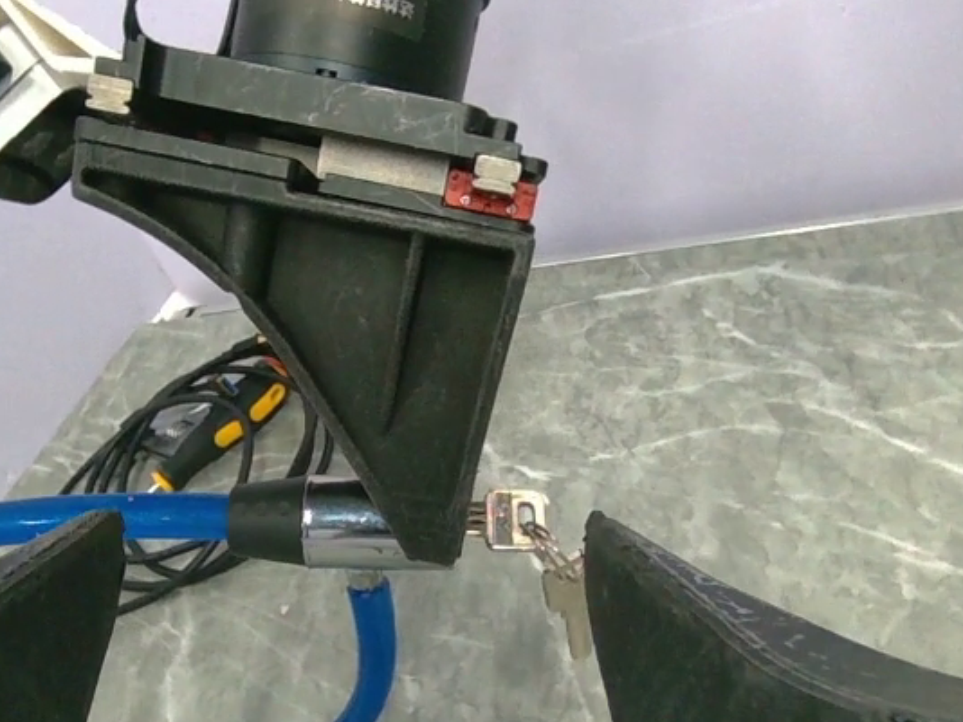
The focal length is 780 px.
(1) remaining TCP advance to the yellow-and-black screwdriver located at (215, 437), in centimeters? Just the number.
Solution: 21.8
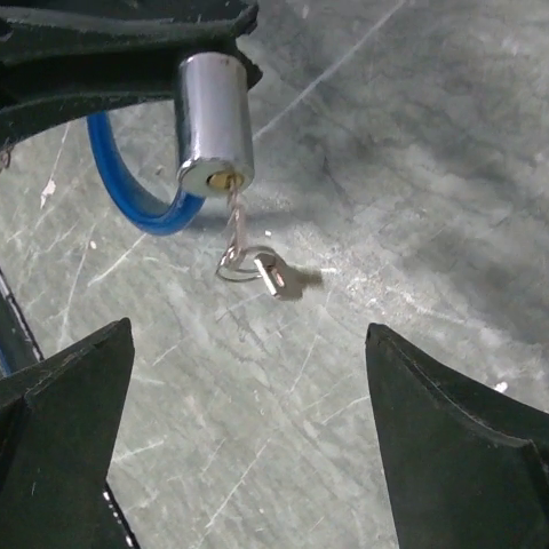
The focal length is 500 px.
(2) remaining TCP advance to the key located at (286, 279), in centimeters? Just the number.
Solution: 7.6
